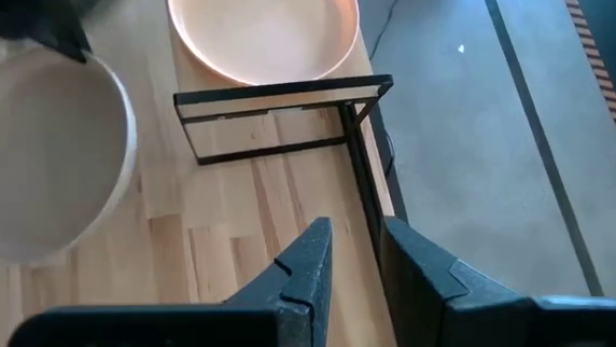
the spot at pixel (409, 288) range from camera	3.1 inches.
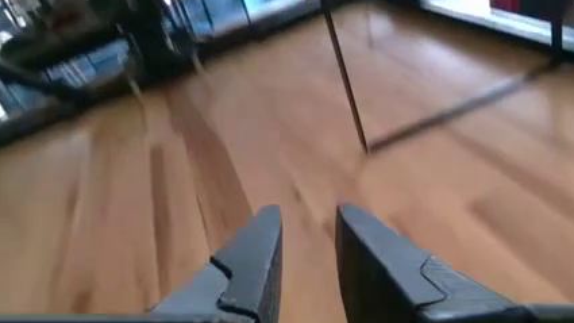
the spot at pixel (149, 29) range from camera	26.9 inches.
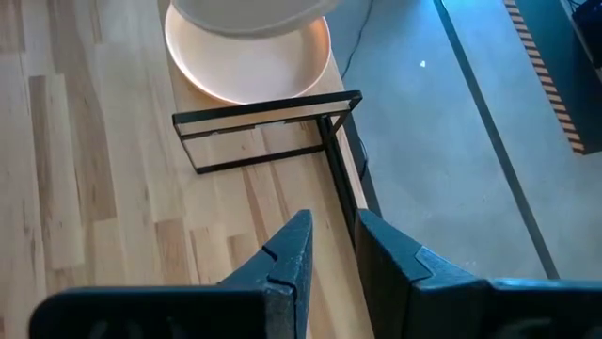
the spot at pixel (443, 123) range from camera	63.6 inches.
